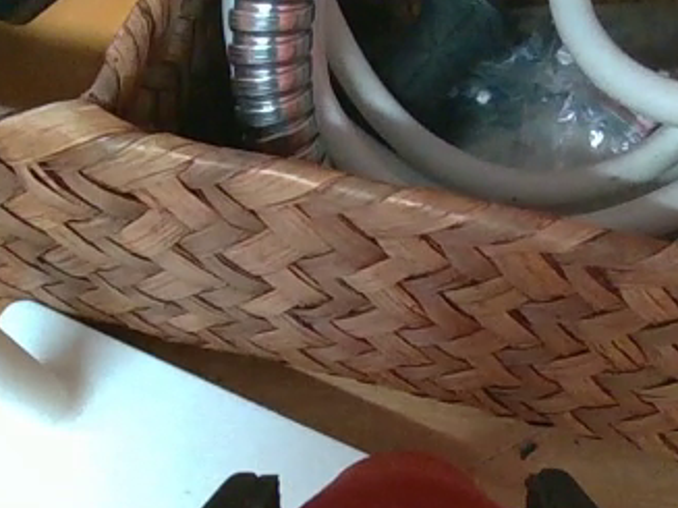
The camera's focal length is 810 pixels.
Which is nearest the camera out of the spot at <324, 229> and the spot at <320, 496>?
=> The spot at <320, 496>.
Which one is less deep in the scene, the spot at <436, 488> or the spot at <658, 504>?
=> The spot at <436, 488>.
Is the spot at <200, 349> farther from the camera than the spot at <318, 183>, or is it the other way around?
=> The spot at <200, 349>.
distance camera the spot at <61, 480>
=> Around 0.170m.
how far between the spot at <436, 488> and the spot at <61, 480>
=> Around 0.115m.
